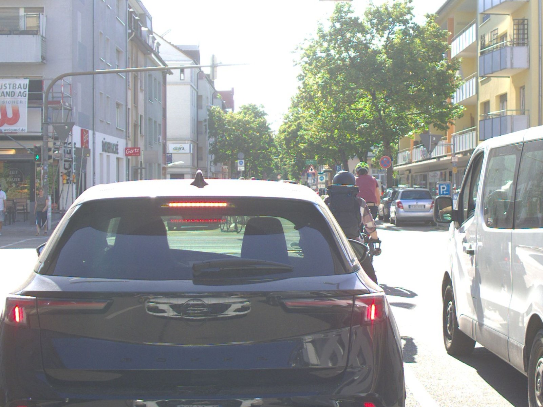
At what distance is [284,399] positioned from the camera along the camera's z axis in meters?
4.61

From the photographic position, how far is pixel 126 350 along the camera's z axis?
4.48m

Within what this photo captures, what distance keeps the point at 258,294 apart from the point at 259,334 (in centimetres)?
24

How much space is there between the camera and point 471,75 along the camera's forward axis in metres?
65.2

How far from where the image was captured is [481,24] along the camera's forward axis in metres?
67.9

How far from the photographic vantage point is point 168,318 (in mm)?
4471

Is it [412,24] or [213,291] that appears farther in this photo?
[412,24]

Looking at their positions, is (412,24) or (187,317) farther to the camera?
(412,24)

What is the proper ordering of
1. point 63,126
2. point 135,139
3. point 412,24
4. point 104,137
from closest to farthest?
1. point 63,126
2. point 104,137
3. point 412,24
4. point 135,139

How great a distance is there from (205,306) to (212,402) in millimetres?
378

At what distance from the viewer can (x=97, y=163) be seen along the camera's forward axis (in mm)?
51371

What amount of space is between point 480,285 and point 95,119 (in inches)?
1637

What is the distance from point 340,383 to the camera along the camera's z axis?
4.74m

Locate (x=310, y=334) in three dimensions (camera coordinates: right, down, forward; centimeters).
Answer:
(15, 51, 456)

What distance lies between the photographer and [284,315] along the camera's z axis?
4.55 metres

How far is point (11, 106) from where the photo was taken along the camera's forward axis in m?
44.5

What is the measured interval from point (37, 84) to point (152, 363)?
4115 cm

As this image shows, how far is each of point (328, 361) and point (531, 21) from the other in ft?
154

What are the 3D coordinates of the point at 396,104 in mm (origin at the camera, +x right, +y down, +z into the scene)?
(5932, -4652, 55082)

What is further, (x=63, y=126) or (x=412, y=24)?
(x=412, y=24)

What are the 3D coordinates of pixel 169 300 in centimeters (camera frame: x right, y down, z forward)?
(-39, 37, 450)

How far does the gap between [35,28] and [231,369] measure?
44.3 metres

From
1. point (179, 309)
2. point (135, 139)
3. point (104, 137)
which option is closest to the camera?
point (179, 309)
